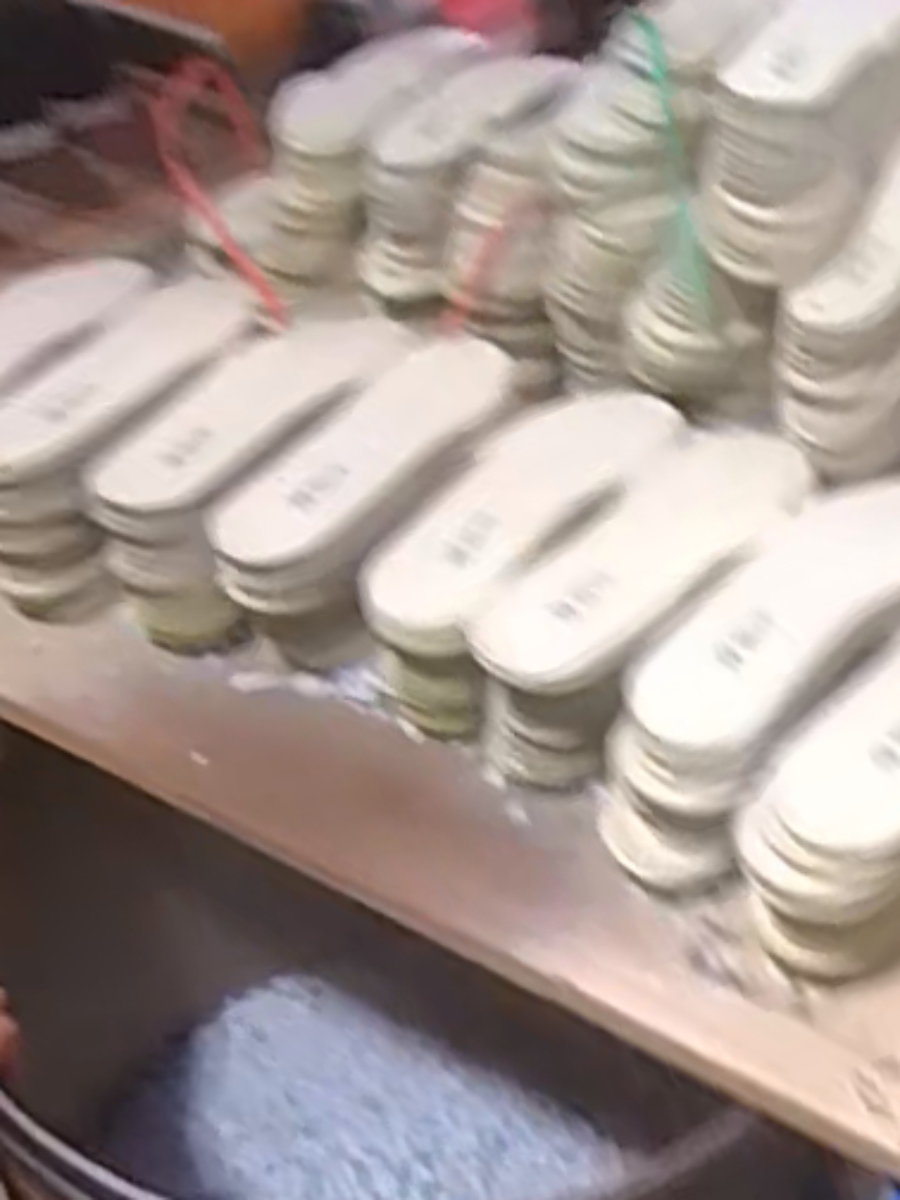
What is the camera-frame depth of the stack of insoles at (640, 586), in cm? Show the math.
Opposite edges: (759, 432), (498, 774)
Physical span across the view ≈ 23.5 cm
Span in pixels = √((759 - 498)² + (774 - 432)²) = 430 px
Focal length ≈ 1390 px
Depth = focal length × physical span / span in pixels = 1390 × 23.5 / 430 = 76.0 cm
